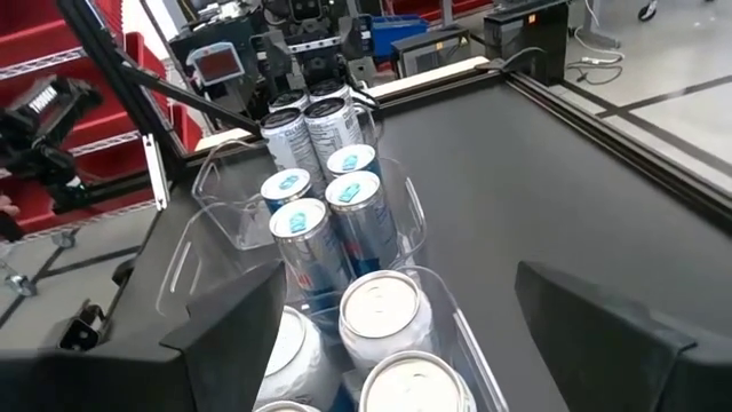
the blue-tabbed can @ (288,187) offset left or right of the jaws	left: 3.5 inches
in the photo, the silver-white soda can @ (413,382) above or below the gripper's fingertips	below
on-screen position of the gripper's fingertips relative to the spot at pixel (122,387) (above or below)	above
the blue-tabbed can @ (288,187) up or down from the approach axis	down
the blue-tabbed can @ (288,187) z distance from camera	14.7 inches
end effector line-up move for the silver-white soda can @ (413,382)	right: 0.6 inches, down: 4.2 inches
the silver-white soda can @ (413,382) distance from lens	8.0 inches
